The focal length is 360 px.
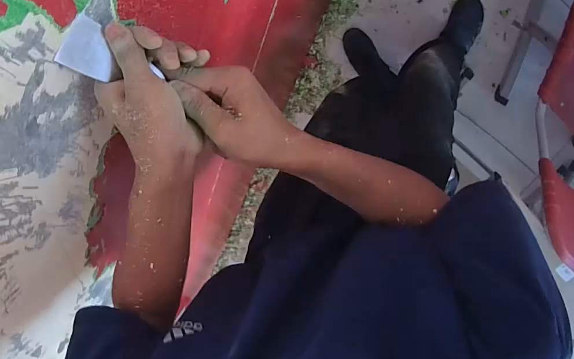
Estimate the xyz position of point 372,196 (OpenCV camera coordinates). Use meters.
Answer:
(0.085, 0.016, 0.346)

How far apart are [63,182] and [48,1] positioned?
0.178 m

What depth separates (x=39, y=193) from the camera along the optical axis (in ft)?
0.830

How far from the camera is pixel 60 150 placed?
26.0cm

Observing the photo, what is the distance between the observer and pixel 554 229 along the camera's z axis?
0.551 meters

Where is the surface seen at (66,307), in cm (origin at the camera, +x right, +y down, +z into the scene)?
(-30.5, 17.9, 40.6)

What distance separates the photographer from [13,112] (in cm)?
18.5

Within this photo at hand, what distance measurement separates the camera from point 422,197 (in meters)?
0.357

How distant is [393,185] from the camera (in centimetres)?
34.7

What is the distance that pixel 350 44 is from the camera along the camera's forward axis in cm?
122.6

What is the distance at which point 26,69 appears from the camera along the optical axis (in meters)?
0.179

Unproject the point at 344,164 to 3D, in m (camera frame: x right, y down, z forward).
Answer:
(0.053, -0.014, 0.328)

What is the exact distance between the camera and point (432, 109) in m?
0.663
